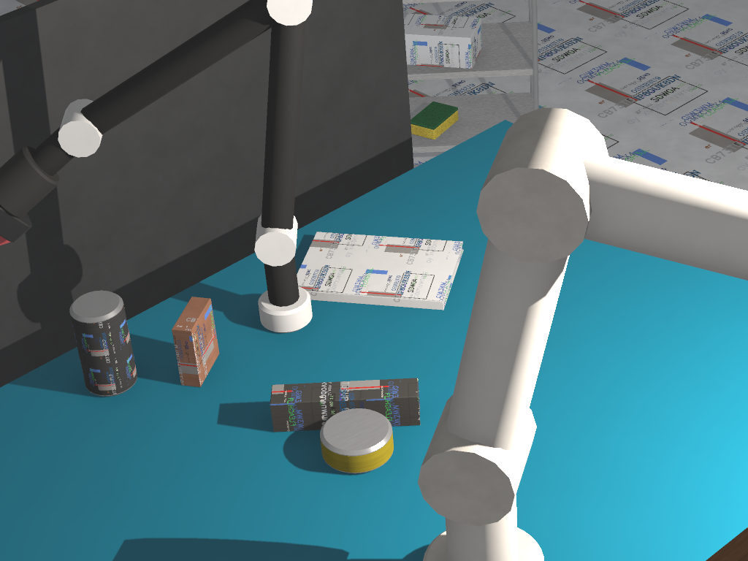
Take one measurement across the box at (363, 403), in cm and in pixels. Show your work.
Physical size ≈ 17.8 cm
Edges: (270, 408), (419, 401)
Size in pixels = √((419 - 270)² + (408 - 401)²) = 149 px
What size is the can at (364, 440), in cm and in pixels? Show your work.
Physical size ≈ 8.3 cm
Edges: (321, 440), (392, 440)
Size in pixels = 392 - 321 = 71 px
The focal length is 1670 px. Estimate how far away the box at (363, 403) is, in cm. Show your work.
Distance from the camera = focal length × physical size / size in pixels = 1670 × 17.8 / 149 = 199.5 cm
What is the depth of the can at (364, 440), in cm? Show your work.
Distance from the camera = focal length × physical size / size in pixels = 1670 × 8.3 / 71 = 195.2 cm
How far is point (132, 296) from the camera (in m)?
2.544
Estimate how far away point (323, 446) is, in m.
1.944
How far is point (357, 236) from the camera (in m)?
2.333
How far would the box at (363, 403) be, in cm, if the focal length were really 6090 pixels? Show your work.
Distance from the camera = focal length × physical size / size in pixels = 6090 × 17.8 / 149 = 727.5 cm
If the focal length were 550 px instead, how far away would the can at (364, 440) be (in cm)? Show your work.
Distance from the camera = focal length × physical size / size in pixels = 550 × 8.3 / 71 = 64.3 cm
